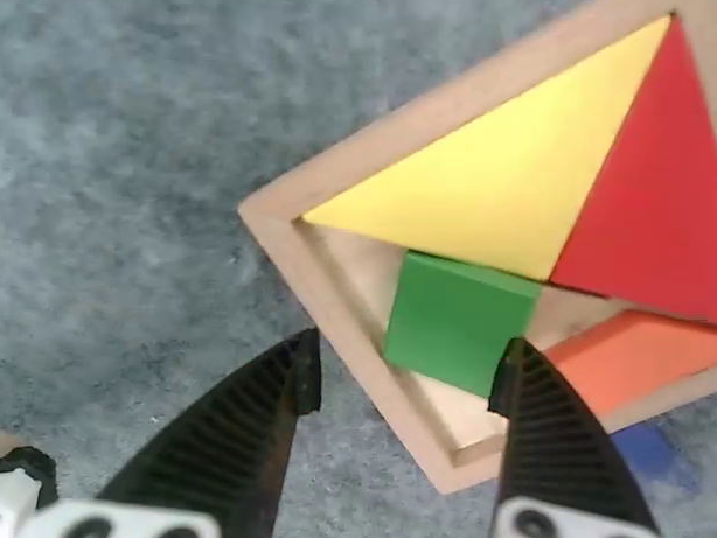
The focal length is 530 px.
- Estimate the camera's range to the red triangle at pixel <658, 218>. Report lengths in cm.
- Its depth is about 13.7 cm.
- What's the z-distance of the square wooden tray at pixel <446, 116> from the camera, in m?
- I'd say 0.130 m.
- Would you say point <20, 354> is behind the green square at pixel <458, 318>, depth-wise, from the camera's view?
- Yep
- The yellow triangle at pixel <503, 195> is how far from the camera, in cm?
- It's about 13.7 cm away.
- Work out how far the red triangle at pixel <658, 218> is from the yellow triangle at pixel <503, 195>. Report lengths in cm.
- I'd say 4.1 cm.
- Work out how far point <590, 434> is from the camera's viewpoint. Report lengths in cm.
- Its depth is about 9.4 cm.
